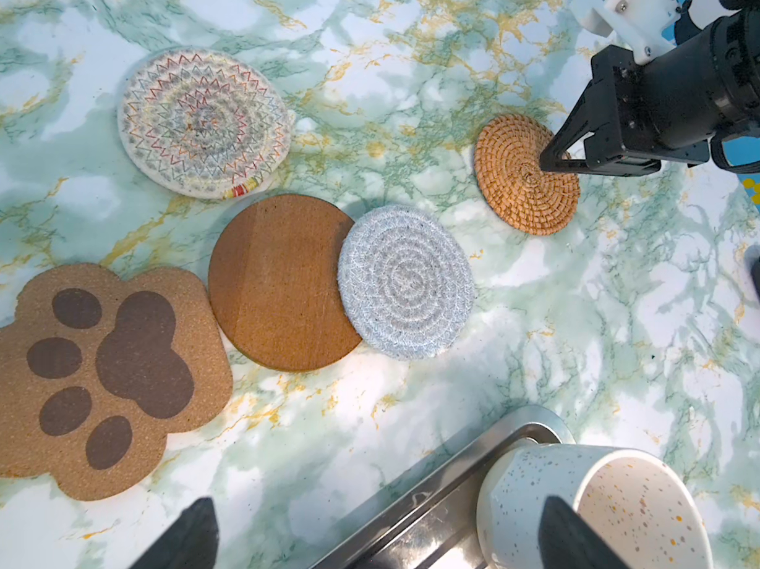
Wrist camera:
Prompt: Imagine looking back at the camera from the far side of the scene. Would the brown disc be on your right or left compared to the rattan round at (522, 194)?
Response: Right

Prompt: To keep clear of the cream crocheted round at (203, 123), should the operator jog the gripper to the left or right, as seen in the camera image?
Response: Right

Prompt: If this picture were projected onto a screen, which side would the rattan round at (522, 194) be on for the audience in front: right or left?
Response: Right

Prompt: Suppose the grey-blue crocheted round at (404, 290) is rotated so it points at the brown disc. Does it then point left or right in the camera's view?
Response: Left

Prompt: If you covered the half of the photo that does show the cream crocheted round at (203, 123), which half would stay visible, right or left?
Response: Right

